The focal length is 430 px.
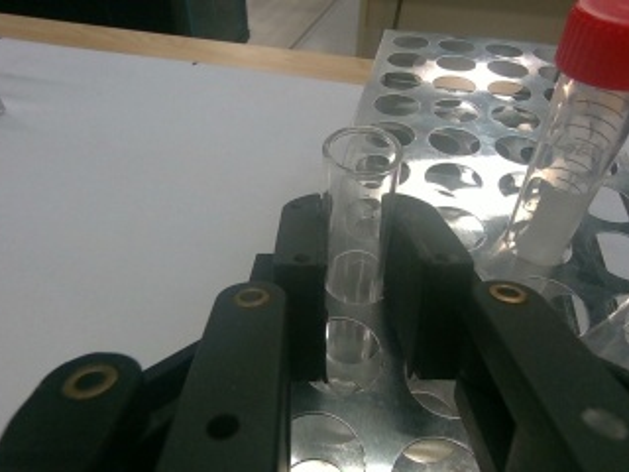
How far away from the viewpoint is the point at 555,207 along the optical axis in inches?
3.88

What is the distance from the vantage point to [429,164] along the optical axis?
14.7 centimetres

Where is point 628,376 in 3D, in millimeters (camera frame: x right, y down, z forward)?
(47, 21, 63)

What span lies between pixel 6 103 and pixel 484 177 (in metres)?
0.342

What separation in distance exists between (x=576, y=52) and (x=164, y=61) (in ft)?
1.188

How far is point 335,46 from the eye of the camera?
2.130 metres

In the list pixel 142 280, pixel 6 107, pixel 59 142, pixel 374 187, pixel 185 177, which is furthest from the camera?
pixel 6 107

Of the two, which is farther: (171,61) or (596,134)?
(171,61)

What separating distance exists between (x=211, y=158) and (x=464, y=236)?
0.191 meters

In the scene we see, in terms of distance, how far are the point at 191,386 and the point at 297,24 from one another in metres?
2.570

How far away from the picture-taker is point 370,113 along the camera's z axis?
17.1 centimetres

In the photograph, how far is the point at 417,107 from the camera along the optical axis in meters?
0.174

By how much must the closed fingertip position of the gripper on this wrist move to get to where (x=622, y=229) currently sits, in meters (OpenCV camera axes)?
(0.079, -0.008, 0.010)

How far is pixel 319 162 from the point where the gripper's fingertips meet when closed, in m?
0.166

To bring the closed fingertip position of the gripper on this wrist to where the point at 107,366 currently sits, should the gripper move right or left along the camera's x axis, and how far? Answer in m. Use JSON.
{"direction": "left", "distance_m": 0.040}

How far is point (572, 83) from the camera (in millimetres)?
81

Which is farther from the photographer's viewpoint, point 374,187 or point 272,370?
point 374,187

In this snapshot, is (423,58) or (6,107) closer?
(423,58)

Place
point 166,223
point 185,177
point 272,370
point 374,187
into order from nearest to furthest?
point 272,370, point 374,187, point 166,223, point 185,177

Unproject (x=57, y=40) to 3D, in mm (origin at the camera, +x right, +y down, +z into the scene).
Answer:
(-269, -206, 452)

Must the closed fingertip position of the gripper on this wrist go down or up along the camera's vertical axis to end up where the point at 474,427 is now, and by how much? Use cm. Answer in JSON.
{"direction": "down", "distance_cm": 2.6}

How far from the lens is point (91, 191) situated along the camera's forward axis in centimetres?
24.7

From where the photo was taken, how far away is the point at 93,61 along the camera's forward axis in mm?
368

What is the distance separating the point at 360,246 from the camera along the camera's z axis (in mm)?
89

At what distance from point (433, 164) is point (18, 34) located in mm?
515

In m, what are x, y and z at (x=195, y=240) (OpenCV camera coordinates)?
(-0.061, 0.003, 0.220)

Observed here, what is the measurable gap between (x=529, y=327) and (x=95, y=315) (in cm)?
18.0
